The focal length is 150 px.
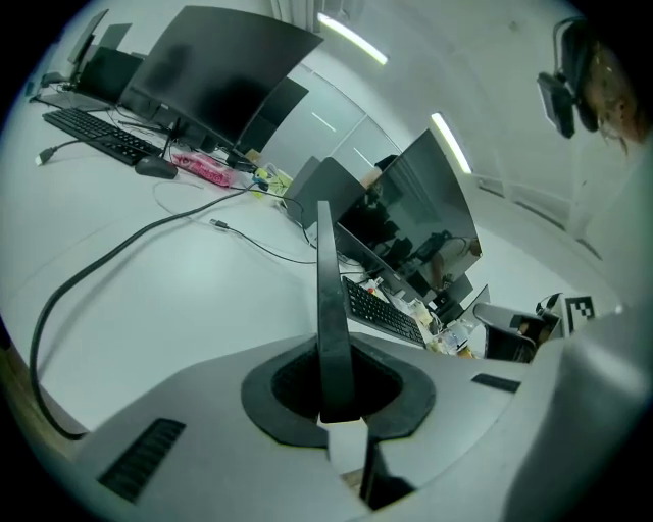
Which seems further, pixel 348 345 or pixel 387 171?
pixel 387 171

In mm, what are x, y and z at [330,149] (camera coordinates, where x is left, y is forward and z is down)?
(-4, 2320, -1909)

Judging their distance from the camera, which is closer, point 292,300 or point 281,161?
point 292,300

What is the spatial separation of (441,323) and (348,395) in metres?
1.22

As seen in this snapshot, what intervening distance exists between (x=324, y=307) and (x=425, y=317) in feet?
2.94

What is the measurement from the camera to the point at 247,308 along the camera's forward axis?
177 millimetres

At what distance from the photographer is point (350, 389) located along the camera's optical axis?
0.07 meters

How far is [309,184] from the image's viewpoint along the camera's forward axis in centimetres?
45.8

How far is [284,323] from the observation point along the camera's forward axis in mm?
200

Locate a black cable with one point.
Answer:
(113, 254)

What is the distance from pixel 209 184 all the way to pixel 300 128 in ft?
8.86

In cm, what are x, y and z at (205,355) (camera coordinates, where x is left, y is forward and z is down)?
(11.5, 10.5, 8.9)

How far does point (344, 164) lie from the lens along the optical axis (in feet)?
8.12

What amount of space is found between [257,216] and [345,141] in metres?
2.75

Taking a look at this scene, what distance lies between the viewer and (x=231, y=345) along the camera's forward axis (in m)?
0.13

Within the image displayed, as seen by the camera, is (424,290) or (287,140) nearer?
(424,290)

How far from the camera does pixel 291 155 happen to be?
231.3 centimetres

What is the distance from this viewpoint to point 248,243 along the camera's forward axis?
273mm
